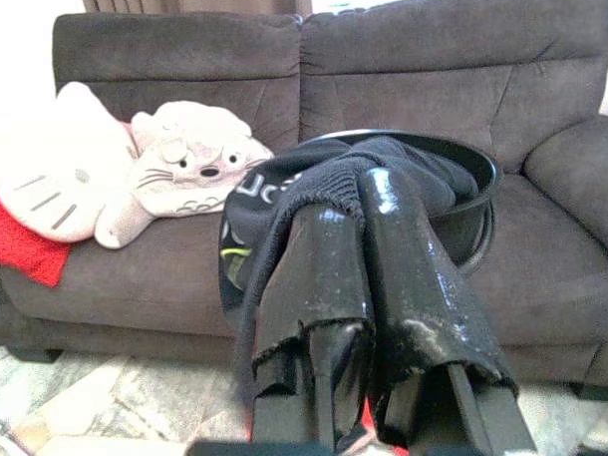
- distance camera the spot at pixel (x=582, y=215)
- 85.9 cm.
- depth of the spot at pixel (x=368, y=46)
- 113.1 cm.
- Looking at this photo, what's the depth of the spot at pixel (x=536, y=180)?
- 103.6 cm.
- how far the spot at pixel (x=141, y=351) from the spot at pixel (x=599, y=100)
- 137.6 cm.
